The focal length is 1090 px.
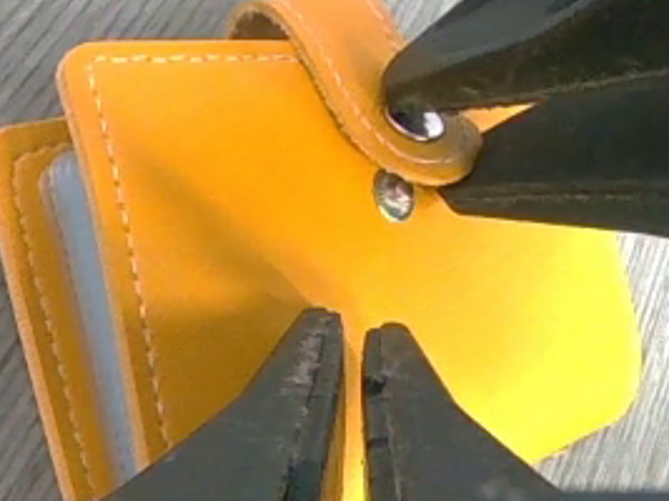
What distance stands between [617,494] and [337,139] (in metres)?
0.13

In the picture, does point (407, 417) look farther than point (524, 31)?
No

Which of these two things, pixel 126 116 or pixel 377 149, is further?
pixel 377 149

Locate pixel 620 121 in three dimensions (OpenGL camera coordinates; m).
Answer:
(0.040, 0.018, -0.148)

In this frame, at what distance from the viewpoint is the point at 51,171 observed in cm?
14.1

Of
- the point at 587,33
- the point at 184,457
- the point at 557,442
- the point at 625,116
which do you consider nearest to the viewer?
the point at 184,457

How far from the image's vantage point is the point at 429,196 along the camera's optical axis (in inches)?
6.67

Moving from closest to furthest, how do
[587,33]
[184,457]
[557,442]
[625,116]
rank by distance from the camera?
[184,457] → [587,33] → [625,116] → [557,442]

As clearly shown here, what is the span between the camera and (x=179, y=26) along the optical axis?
16.9 centimetres

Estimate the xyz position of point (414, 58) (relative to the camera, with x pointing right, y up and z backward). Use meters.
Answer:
(0.012, 0.028, -0.157)

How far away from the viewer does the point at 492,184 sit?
15.9 centimetres

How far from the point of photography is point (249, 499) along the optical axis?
85mm

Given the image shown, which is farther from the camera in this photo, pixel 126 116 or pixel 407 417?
pixel 126 116

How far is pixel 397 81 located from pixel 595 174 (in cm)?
3.2

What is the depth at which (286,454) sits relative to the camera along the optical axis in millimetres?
95

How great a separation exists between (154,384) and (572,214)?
6.2cm

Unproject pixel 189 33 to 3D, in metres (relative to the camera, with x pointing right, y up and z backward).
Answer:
(-0.023, 0.034, -0.170)

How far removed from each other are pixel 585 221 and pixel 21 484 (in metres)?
0.08

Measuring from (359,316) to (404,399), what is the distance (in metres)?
0.05

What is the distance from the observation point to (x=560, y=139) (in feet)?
0.51

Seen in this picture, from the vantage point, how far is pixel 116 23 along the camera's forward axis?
0.16m

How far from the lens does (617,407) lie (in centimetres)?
19.2

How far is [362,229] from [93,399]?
0.149ft
